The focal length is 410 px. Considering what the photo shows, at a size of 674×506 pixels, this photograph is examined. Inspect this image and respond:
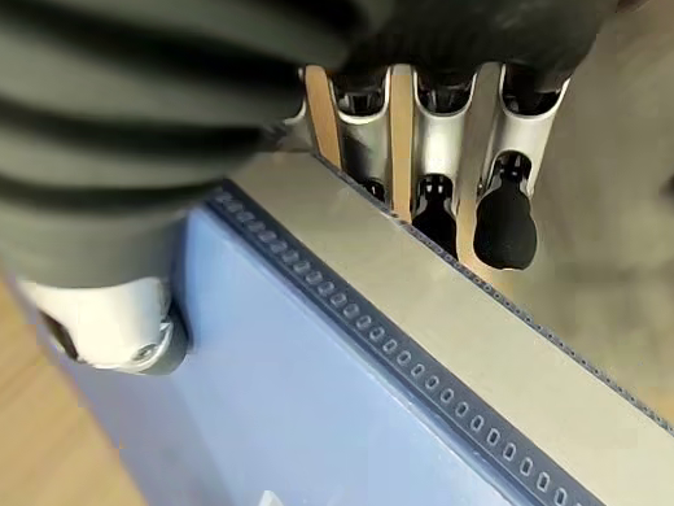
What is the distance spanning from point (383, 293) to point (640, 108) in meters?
0.630

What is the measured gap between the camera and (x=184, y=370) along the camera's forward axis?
0.388 feet

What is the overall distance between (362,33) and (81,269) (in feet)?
0.197

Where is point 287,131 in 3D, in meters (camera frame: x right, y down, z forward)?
(-0.011, -0.028, 0.096)

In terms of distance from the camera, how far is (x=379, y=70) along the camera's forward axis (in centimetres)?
9.4

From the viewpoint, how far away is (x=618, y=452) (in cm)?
6.7

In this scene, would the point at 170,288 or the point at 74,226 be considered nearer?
the point at 74,226

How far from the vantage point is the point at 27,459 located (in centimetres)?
41.9

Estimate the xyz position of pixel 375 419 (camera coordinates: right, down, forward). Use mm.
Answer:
(7, 29, 70)

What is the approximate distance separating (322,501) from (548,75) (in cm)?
11.6

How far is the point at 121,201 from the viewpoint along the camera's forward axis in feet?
0.208

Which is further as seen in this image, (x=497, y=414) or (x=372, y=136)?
(x=372, y=136)

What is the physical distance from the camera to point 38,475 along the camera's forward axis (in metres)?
0.422

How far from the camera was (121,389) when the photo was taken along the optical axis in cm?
15.9

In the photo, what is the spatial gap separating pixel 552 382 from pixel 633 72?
0.607 m

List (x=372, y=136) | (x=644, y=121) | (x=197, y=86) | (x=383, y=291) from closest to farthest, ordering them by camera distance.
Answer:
(x=197, y=86) < (x=383, y=291) < (x=372, y=136) < (x=644, y=121)

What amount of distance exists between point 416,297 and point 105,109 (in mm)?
56

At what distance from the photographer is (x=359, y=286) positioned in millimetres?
76

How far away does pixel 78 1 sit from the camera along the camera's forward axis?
1.76 inches

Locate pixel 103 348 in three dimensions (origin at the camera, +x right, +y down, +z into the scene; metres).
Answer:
(-0.051, 0.021, 0.090)

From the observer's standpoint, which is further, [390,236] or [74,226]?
[390,236]

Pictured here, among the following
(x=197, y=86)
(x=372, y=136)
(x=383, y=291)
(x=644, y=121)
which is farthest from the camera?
(x=644, y=121)
